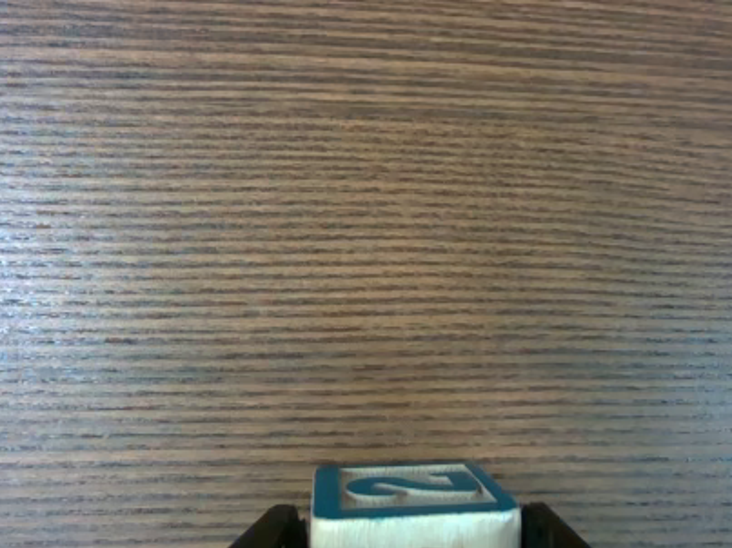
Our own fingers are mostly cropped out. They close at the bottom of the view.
Right now, the baseball cube is 2 cm from the gripper tips.
